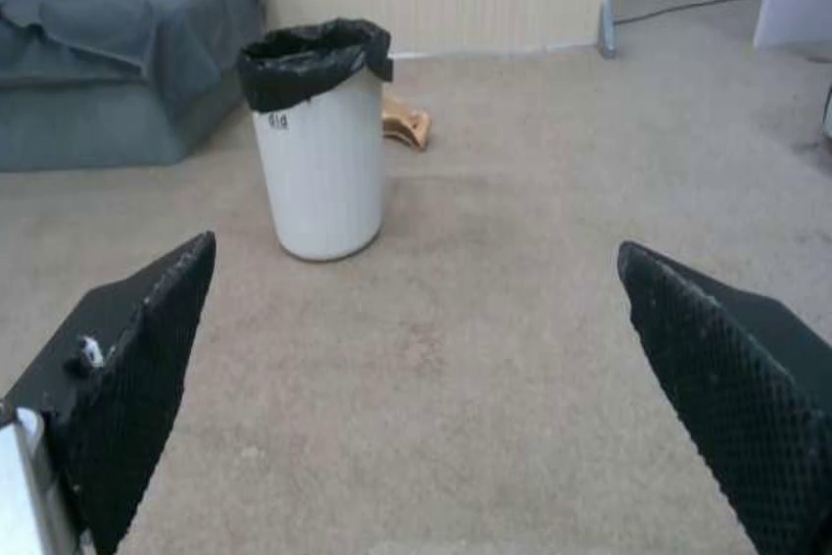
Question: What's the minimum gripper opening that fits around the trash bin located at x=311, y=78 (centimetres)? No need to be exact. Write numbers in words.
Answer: twenty centimetres

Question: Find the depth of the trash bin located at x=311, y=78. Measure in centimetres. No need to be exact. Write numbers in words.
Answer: sixty-seven centimetres

